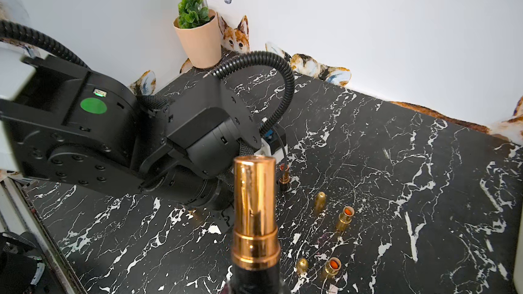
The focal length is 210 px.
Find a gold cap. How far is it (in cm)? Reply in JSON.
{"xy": [256, 246], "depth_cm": 7.2}
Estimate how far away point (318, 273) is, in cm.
33.1
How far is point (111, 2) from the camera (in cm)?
54.2
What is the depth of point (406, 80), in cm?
49.5
